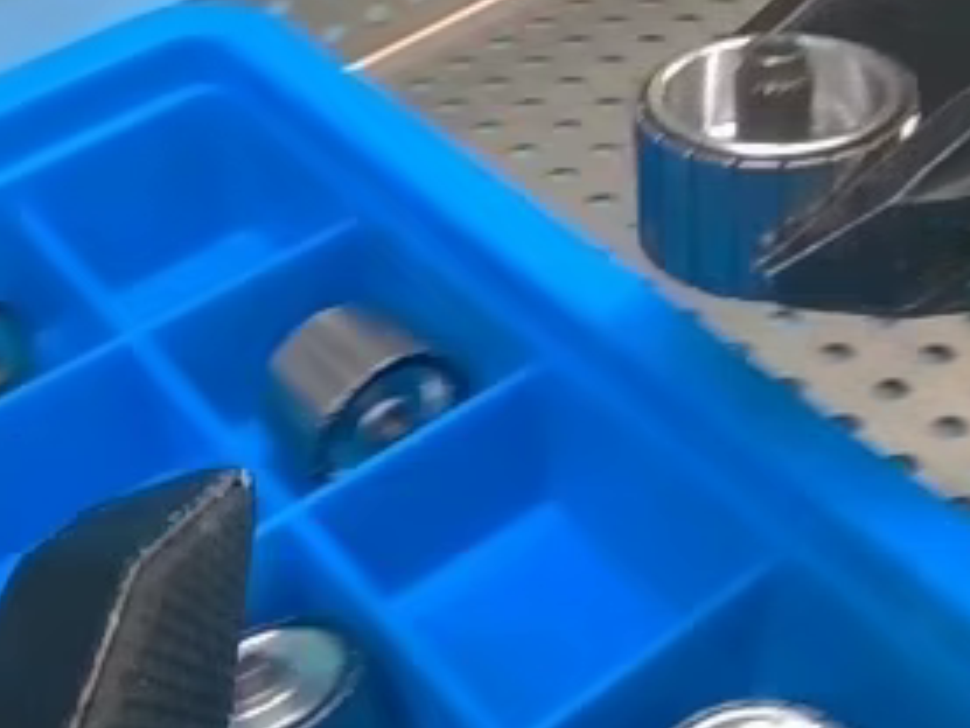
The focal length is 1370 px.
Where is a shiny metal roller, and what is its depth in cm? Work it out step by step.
Location: (754, 124)
Edges: (650, 253), (837, 40)
Apparent span = √((837 − 650)² + (253 − 40)²) = 283 px
Actual span ≈ 3.6 cm
Distance from the camera = focal length × actual span ÷ apparent span = 1370 × 3.6 ÷ 283 = 17.4 cm
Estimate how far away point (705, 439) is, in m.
0.207
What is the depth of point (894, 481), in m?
0.192
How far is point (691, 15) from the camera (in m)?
0.390
